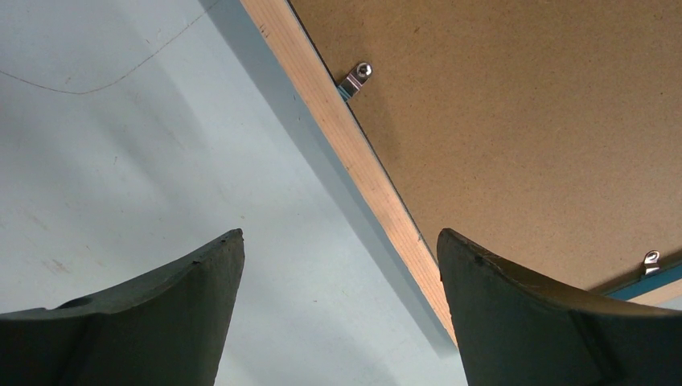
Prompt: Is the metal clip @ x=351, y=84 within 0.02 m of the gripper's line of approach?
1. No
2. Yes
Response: 1. No

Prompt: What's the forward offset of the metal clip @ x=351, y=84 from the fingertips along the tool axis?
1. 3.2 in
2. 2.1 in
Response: 2. 2.1 in

